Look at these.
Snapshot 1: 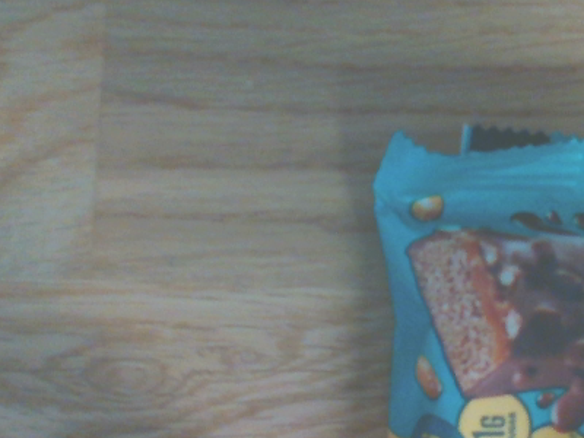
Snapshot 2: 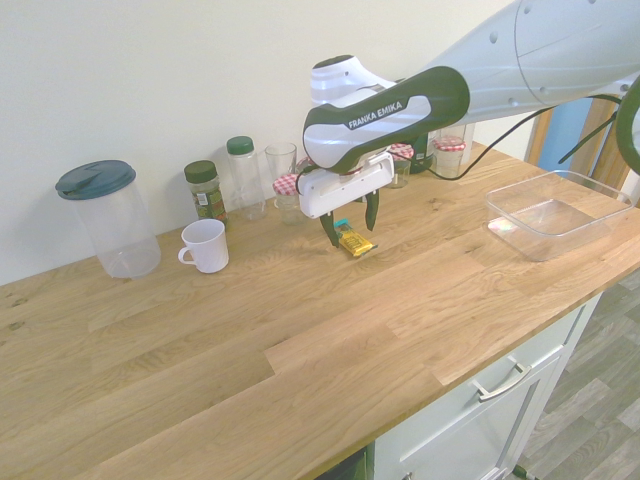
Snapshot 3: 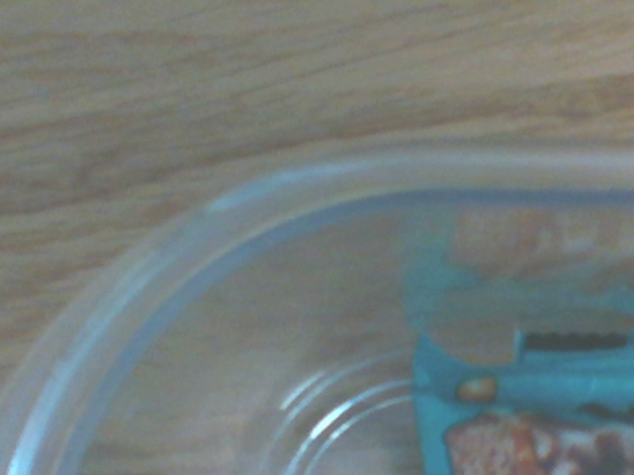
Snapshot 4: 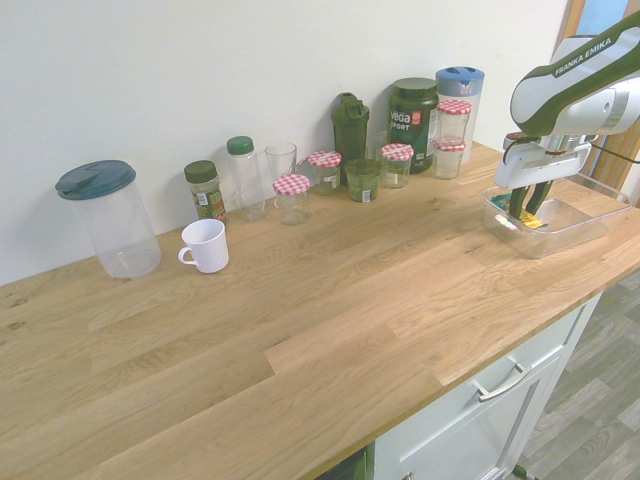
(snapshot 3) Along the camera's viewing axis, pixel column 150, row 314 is one hundred ninety-five millimetres out.
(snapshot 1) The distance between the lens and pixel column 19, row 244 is one hundred sixty-four millimetres.
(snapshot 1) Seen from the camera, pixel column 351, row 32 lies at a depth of one hundred sixty-five millimetres.
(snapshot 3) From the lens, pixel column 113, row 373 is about one hundred ninety-five millimetres away.
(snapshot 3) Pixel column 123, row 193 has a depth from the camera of one hundred ninety-nine millimetres.
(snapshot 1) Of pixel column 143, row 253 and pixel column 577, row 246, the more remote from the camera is pixel column 143, row 253.
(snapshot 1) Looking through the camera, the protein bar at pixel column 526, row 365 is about one hundred forty-four millimetres away.
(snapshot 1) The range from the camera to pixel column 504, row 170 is one hundred forty-five millimetres.
